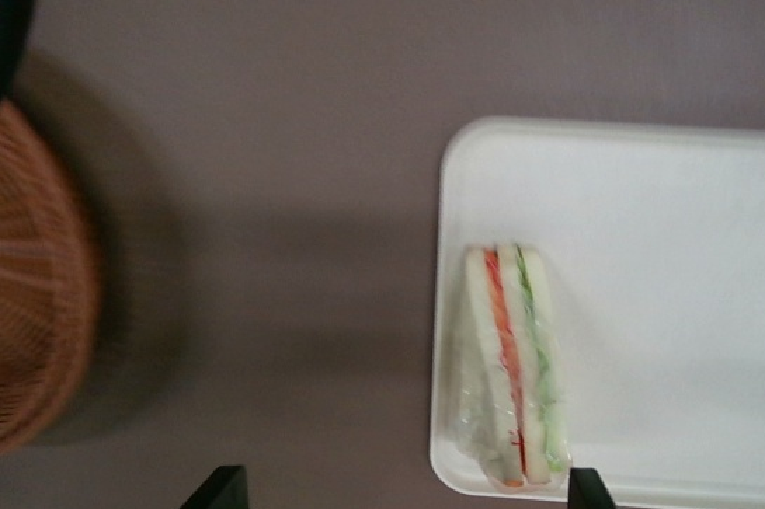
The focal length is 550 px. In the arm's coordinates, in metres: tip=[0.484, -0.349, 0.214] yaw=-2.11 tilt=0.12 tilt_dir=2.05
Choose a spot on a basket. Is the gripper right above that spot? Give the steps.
Basket: at (35, 323)
Where the gripper would land: (452, 292)
Gap right in the picture: about -0.292 m
Gap up in the picture: about -0.021 m
Picture right, in the arm's axes = (cos(yaw), sin(yaw)) = (cos(-2.11), sin(-2.11)) = (-0.513, -0.858)
Picture up, in the arm's axes = (-sin(yaw), cos(yaw)) = (0.858, -0.513)
Move = gap right * picture right + gap up * picture up = -0.292 * (-0.513, -0.858) + (-0.021) * (0.858, -0.513) = (0.132, 0.261) m
Target = tip + move = (0.484, -0.349) + (0.132, 0.261) = (0.616, -0.088) m
Distance to move = sqrt(0.132^2 + 0.261^2) = 0.292 m
Lined up (within 0.02 m)? 0.292 >= 0.02, so no
